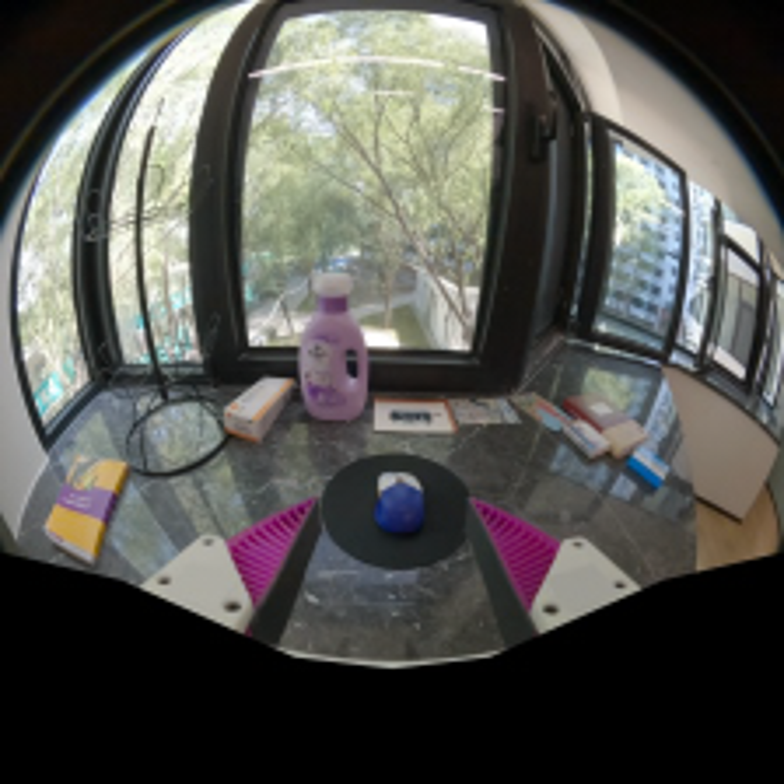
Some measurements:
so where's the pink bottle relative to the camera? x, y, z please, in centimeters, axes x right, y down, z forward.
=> (-11.7, -0.8, 54.3)
